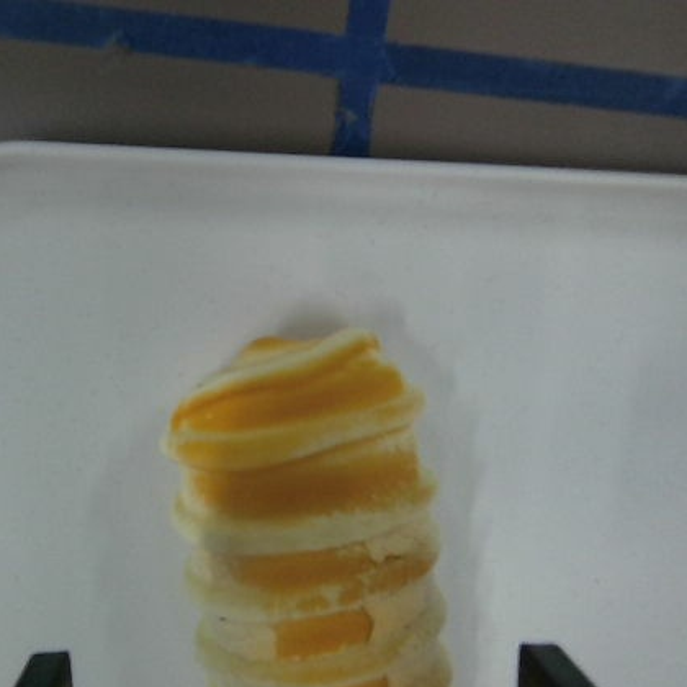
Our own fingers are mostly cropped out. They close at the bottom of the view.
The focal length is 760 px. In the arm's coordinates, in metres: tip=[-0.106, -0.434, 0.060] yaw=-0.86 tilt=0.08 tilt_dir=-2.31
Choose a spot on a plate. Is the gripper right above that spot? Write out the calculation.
Plate: at (566, 311)
Going straight down, the gripper lands at: (283, 621)
Error right in the image ≈ 0.079 m
Error up in the image ≈ 0.068 m
Image right, in the arm's axes = (cos(yaw), sin(yaw)) = (cos(-0.86), sin(-0.86)) = (0.652, -0.758)
Image up, in the arm's axes = (-sin(yaw), cos(yaw)) = (0.758, 0.652)
Move = error right * image right + error up * image up = 0.079 * (0.652, -0.758) + 0.068 * (0.758, 0.652) = (0.103, -0.016) m
Goal = tip + move = (-0.106, -0.434) + (0.103, -0.016) = (-0.003, -0.450) m
Length of the move = sqrt(0.103^2 + (-0.016)^2) = 0.104 m
Lined up (within 0.02 m)? 0.104 >= 0.02, so no
